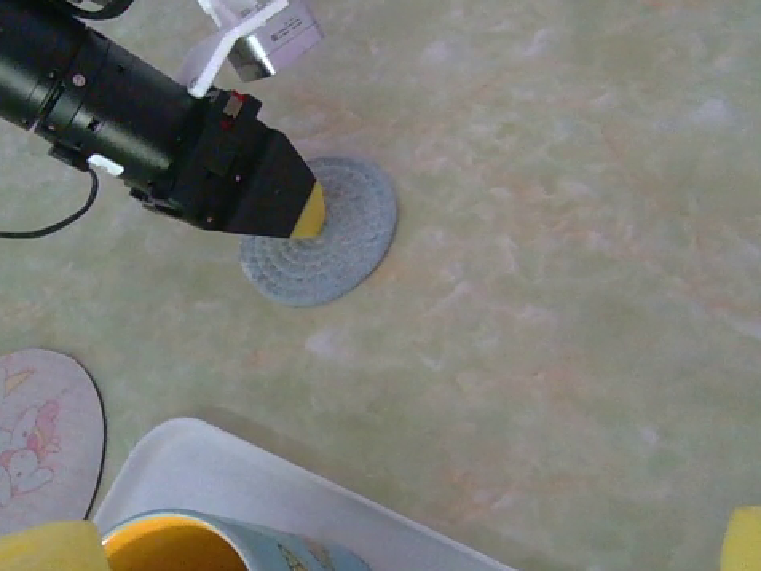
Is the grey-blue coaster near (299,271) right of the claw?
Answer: No.
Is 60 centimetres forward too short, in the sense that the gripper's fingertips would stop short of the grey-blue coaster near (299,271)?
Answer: No.
